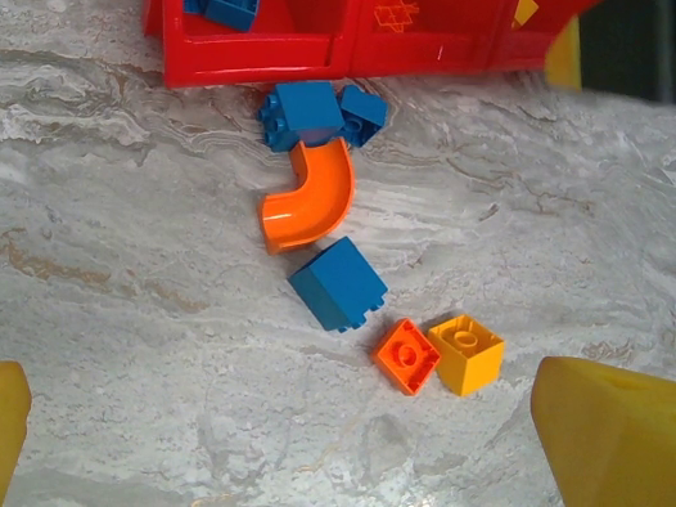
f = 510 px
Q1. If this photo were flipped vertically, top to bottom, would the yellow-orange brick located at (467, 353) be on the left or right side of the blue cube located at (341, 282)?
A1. right

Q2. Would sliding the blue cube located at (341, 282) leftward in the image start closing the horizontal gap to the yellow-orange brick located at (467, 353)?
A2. no

